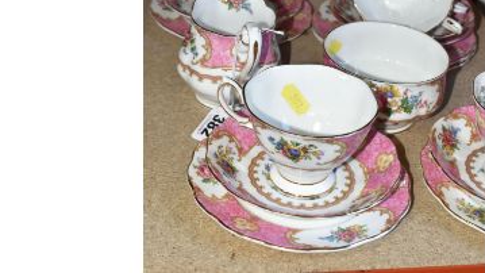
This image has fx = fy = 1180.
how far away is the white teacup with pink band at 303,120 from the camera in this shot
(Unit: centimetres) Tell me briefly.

I'd estimate 89.0 cm.

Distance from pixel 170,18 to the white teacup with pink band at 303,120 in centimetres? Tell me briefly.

Best guess: 25.2 cm.

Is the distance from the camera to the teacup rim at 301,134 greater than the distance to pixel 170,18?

no

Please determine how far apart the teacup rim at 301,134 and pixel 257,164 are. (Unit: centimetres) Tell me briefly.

Best guess: 8.0 cm.

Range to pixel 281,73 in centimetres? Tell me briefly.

Depth: 88.7 cm.

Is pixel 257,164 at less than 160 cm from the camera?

yes

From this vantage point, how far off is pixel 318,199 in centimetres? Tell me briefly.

About 85.4 cm.

